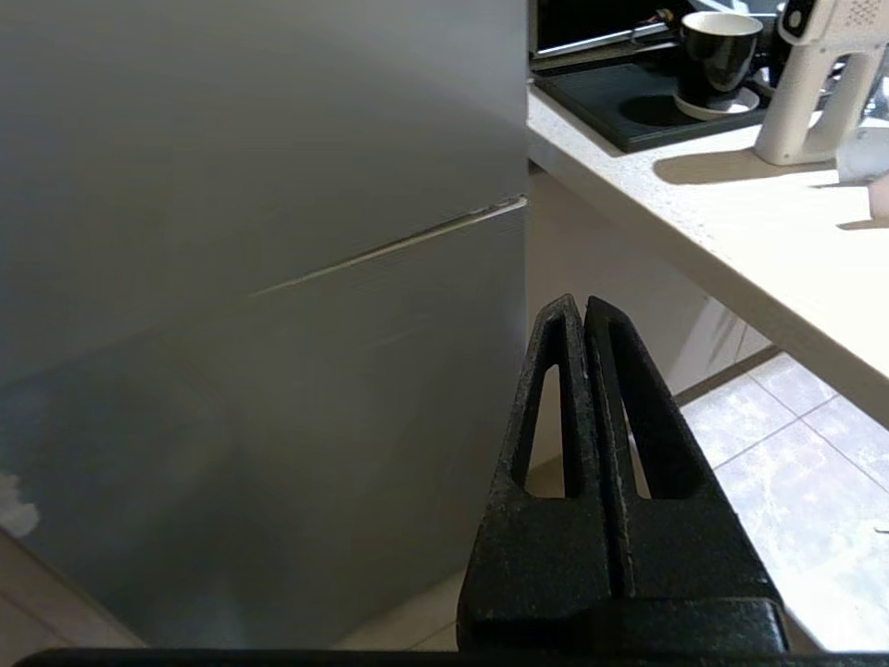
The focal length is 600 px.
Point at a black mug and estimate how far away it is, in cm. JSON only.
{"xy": [719, 33], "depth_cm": 67.2}
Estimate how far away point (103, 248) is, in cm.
49.5
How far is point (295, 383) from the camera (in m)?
0.69
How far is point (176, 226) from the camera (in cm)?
51.6
